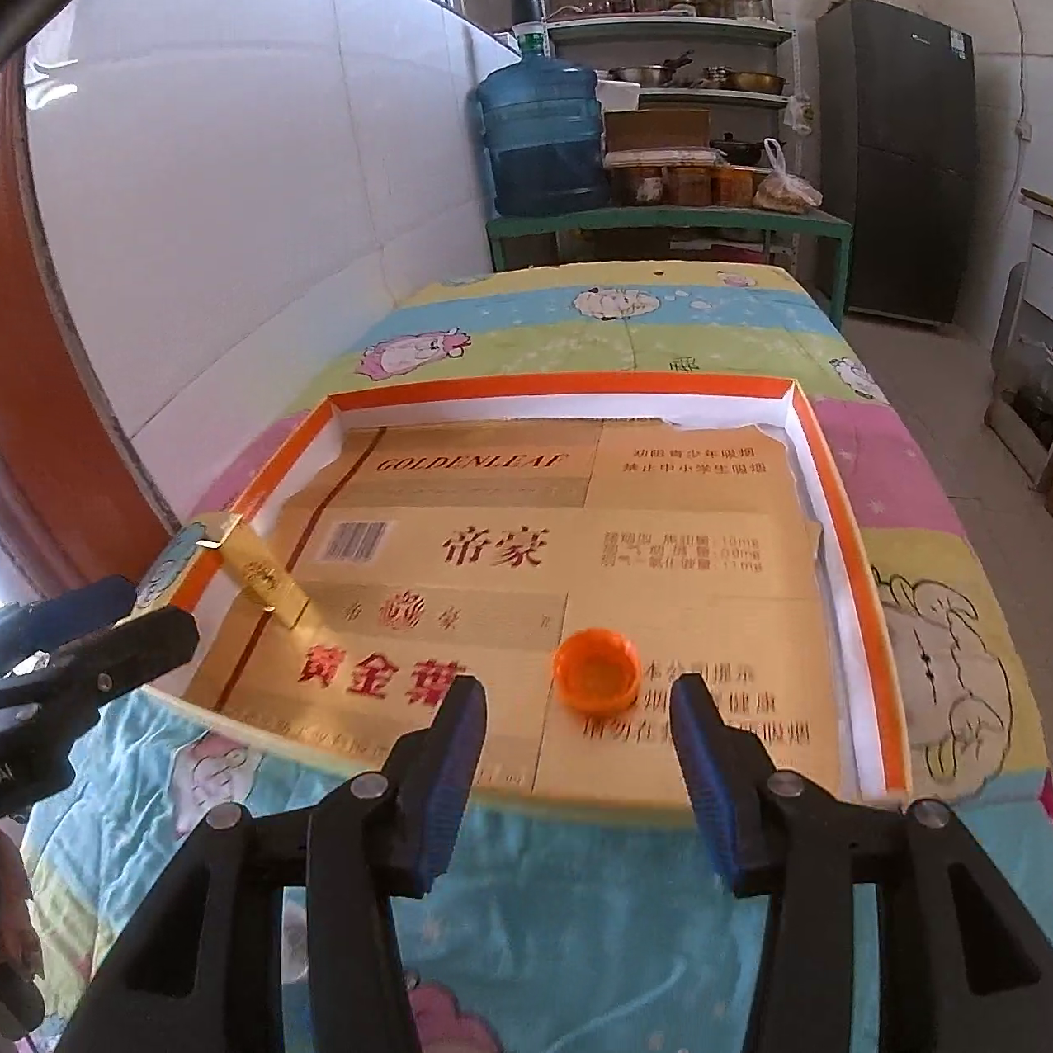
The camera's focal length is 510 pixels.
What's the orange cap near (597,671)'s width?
3.0 cm.
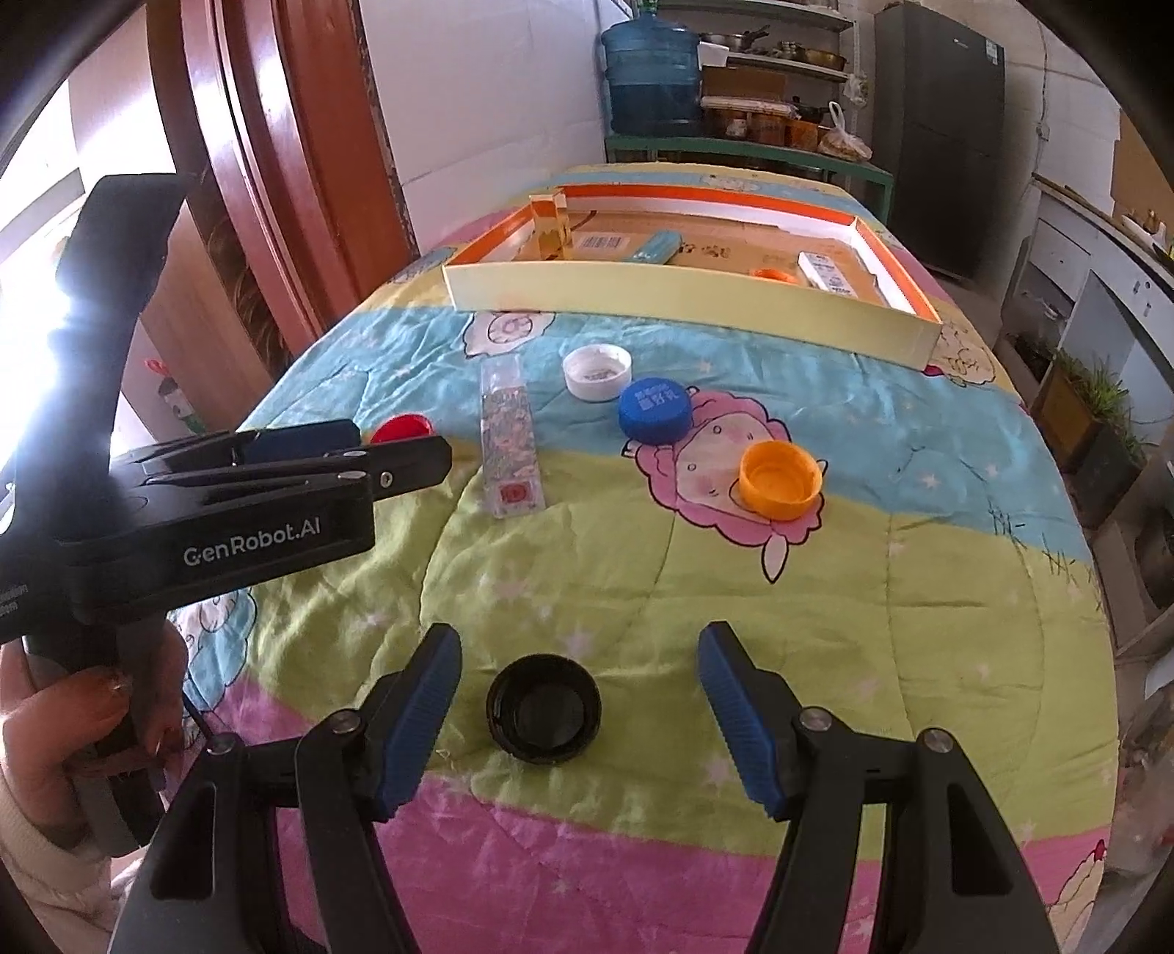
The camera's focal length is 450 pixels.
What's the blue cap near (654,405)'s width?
2.9 cm.
